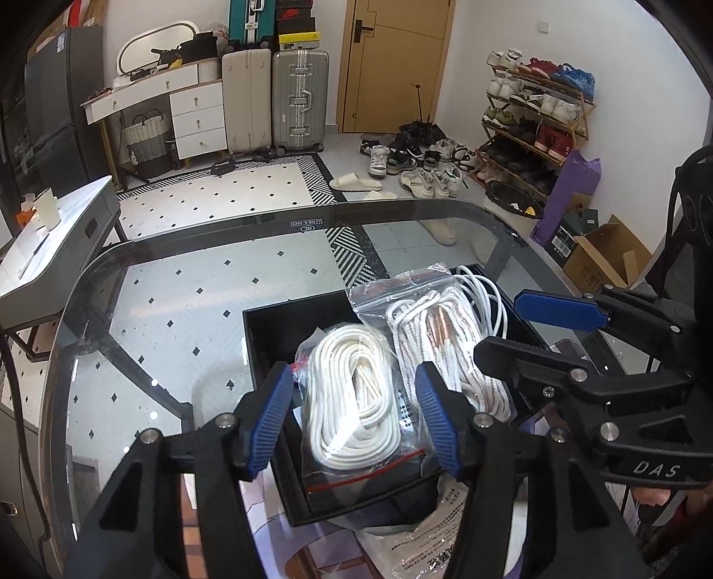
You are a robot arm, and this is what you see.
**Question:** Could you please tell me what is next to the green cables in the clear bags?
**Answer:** The bagged cables are white, not green.

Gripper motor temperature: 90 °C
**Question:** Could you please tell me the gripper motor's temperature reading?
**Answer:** It is 90 °C.

**Question:** Now determine: the surface at column 400, row 126 or the black tray at column 285, row 329, which is farther from the camera?
**Answer:** The surface at column 400, row 126.

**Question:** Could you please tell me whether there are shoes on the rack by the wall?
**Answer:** Yes, the rack by the wall holds shoes.

**Question:** How far off is the surface at column 272, row 149 from the surface at column 440, row 99 in centimeters?
**Answer:** Approx. 157.5 cm.

**Question:** Find the distance between the surface at column 272, row 149 and the camera. (Unit: centimeters)
**Answer:** Approx. 151.9 cm.

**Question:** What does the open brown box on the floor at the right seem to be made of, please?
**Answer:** It seems to be made of cardboard.

**Question:** Can you estimate how far the surface at column 420, row 259 is from the black tray at column 285, row 329 in centimeters?
**Answer:** Approx. 86.9 cm.

